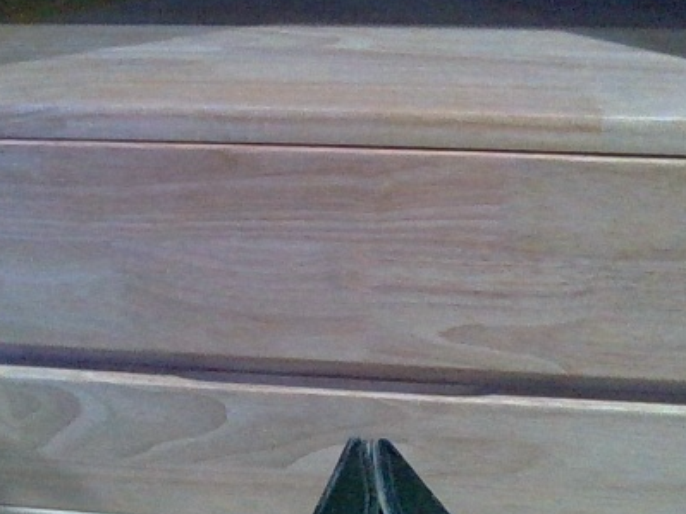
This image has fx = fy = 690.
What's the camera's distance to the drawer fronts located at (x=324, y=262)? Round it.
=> Approx. 36 centimeters.
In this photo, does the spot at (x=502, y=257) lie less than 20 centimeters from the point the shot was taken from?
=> Nope.
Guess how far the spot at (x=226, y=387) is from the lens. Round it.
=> Approx. 41 centimeters.
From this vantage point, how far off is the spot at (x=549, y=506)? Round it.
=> Approx. 45 centimeters.
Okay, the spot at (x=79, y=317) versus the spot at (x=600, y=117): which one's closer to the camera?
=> The spot at (x=600, y=117).
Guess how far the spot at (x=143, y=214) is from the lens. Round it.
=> Approx. 35 centimeters.
